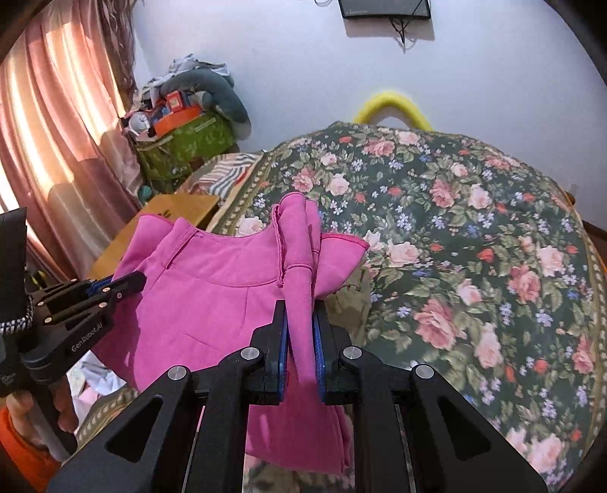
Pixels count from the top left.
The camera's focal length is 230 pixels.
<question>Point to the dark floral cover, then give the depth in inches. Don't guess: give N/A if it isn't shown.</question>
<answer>(474,243), 10.8 inches</answer>
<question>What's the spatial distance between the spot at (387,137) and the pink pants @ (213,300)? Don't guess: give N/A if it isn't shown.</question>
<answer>About 18.3 inches, straight-line.</answer>
